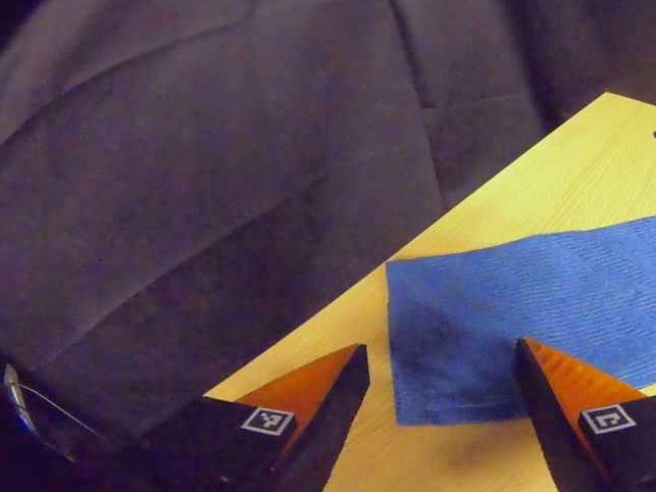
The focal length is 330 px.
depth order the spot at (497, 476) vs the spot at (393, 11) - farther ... The spot at (393, 11)
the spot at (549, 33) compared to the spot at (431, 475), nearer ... The spot at (431, 475)
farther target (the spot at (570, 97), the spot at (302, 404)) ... The spot at (570, 97)
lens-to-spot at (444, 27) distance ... 43.7 centimeters
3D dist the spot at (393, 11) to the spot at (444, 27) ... 10.0 centimeters
